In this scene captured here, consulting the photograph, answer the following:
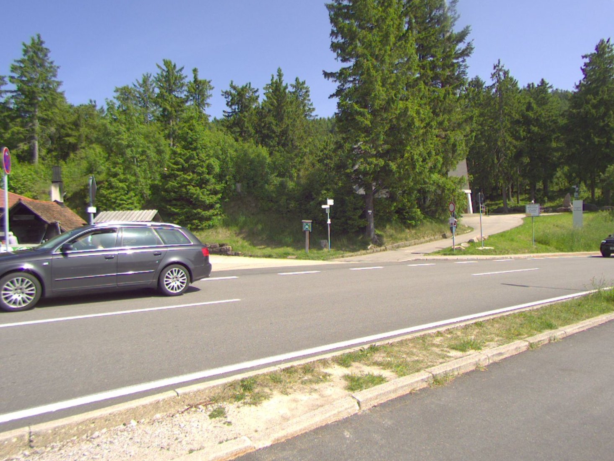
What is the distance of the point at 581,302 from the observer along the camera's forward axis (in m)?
7.28

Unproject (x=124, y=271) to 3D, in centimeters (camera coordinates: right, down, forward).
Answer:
(-342, 74, 766)

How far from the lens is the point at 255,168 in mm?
32051

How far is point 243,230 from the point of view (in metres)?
28.7

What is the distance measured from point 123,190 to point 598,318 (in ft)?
98.6

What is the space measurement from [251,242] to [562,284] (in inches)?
779

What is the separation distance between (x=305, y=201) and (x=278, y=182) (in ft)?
11.7

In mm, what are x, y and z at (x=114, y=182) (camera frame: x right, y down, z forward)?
(-13676, -3291, 29007)

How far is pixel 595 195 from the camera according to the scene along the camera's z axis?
5877cm

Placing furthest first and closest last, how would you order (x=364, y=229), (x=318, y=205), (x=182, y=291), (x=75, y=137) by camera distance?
(x=75, y=137), (x=318, y=205), (x=364, y=229), (x=182, y=291)

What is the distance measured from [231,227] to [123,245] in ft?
68.3

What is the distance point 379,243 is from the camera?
27.0m

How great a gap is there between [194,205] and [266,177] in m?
6.16

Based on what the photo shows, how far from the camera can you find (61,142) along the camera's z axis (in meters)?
61.5

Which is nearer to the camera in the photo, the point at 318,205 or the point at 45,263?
the point at 45,263

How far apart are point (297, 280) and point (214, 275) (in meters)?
2.38

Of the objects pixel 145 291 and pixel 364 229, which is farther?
pixel 364 229

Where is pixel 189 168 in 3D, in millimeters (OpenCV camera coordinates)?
(-8618, -4321, 30061)

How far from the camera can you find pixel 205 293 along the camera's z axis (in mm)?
8407

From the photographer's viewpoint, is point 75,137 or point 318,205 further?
point 75,137

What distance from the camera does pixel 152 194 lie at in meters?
29.9

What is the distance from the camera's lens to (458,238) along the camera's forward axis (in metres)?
28.2

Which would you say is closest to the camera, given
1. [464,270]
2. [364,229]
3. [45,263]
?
[45,263]
